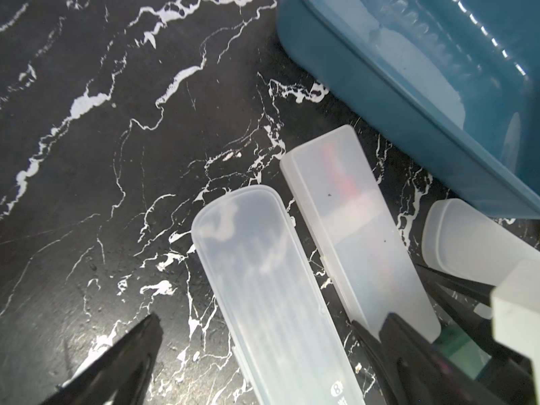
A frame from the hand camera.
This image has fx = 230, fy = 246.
farther from camera: the spot at pixel (x=139, y=318) or the spot at pixel (x=265, y=96)? Tell me briefly.
Answer: the spot at pixel (x=265, y=96)
Camera distance of the spot at pixel (x=255, y=363)? Report lengths in cm. Tell me briefly.
Answer: I'd say 18.0 cm.
Not the pixel distance, the real one: how far is the spot at pixel (x=139, y=318) from the spot at pixel (x=119, y=62)? Report lengths in cm. Tell me briefly.
Answer: I get 17.9 cm.
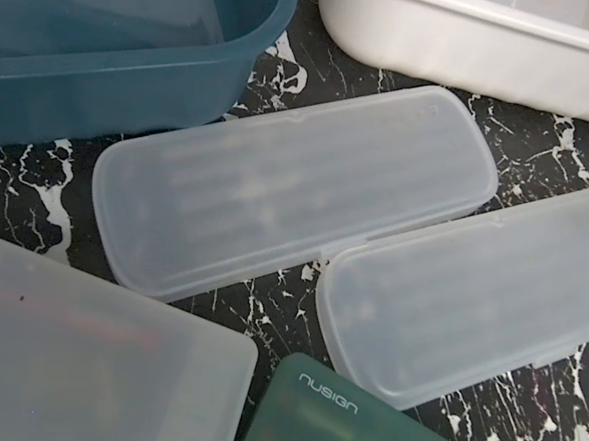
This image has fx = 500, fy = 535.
farther from camera: the spot at pixel (x=447, y=389) or the spot at pixel (x=587, y=270)? Tell me briefly.
Answer: the spot at pixel (x=587, y=270)
Camera distance of the spot at pixel (x=141, y=93)? Report lengths in cm. Tell me briefly.
Answer: I'd say 20.7 cm.
Not the pixel distance, the real one: how far is the spot at pixel (x=447, y=389) from the spot at pixel (x=141, y=93)? Report lengths in cm. Tell me briefly.
Answer: I get 19.0 cm.
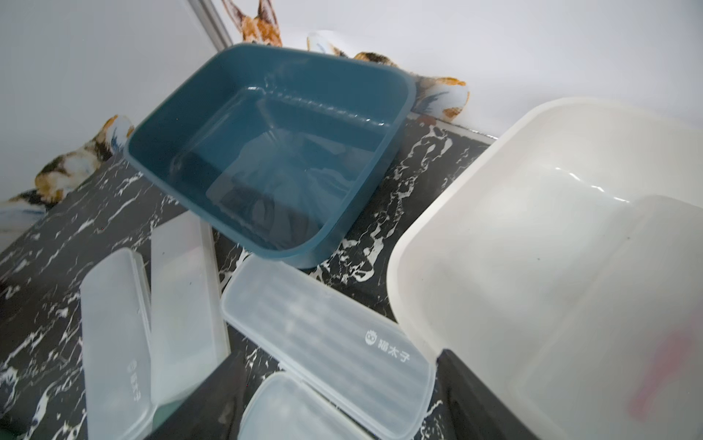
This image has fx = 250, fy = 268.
farther from camera: the spot at pixel (x=255, y=16) or the spot at pixel (x=523, y=50)? Tell me briefly.
Answer: the spot at pixel (x=255, y=16)
Camera distance of the spot at pixel (x=96, y=209)? Report lengths in cm. Tell me briefly.
Answer: I'd say 40.8 cm.
Not the pixel distance, the real one: how far is the spot at pixel (x=238, y=314) from the spot at pixel (x=523, y=50)? Report lengths in cm. Tell me briefly.
Answer: I get 38.0 cm.
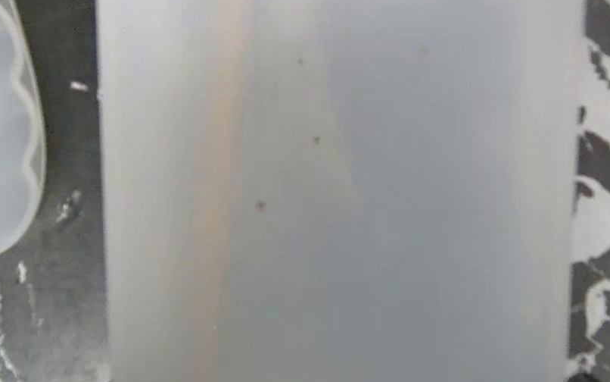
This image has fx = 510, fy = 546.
farther from camera: the spot at pixel (x=568, y=235) or the spot at pixel (x=16, y=364)? Tell me briefly.
Answer: the spot at pixel (x=16, y=364)
Camera distance of the spot at pixel (x=586, y=221)? Report lengths in cm. Tell me briefly.
Answer: I'd say 9.4 cm.
Not the pixel distance, the real one: how far is the spot at pixel (x=68, y=79) from the spot at pixel (x=564, y=180)? Report lengths in cm. Tell me briefly.
Answer: I get 9.4 cm.
